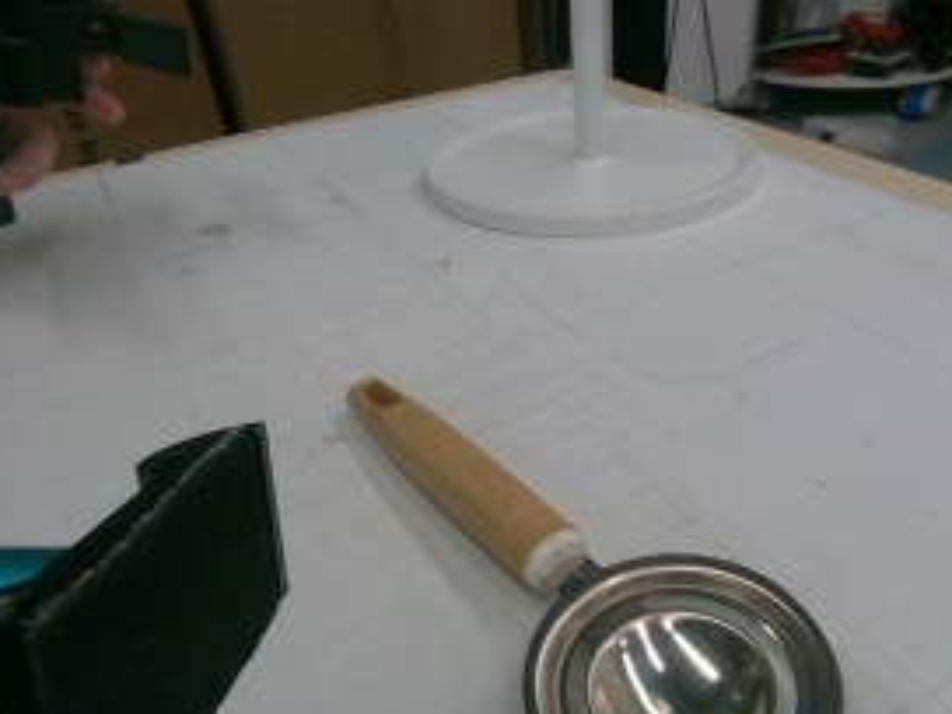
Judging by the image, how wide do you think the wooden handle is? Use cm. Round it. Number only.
2
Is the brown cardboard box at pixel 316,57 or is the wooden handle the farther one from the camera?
brown cardboard box
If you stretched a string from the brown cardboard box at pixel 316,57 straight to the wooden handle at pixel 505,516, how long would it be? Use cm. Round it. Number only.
188
